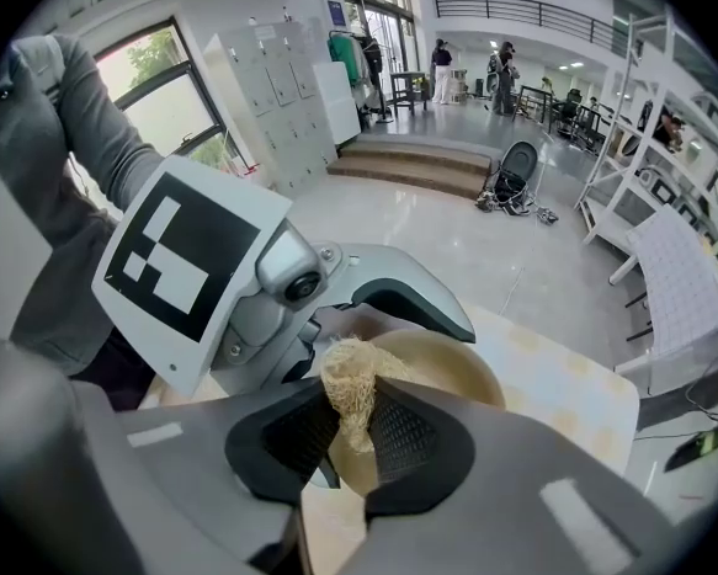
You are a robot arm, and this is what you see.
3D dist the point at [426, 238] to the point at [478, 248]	37 centimeters.
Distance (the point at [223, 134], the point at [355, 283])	267 centimeters.
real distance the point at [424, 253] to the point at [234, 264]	127 centimeters.
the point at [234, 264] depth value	7 centimeters.
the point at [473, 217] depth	130 centimeters.
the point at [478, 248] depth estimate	115 centimeters.
